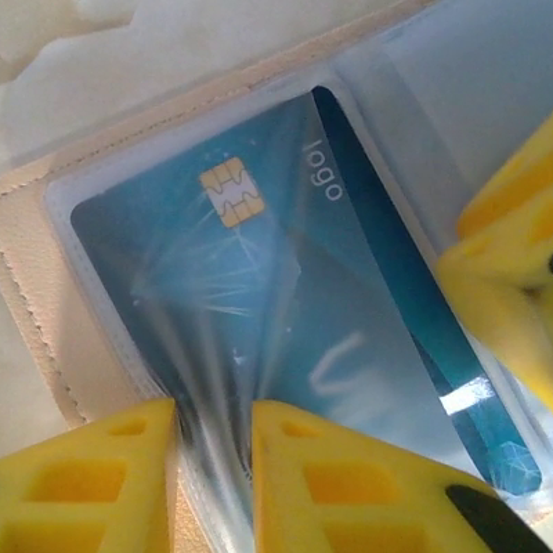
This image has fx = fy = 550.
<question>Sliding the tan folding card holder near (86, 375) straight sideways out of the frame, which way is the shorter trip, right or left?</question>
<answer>Left</answer>
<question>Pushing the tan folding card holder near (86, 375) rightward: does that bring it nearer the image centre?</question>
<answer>Yes</answer>
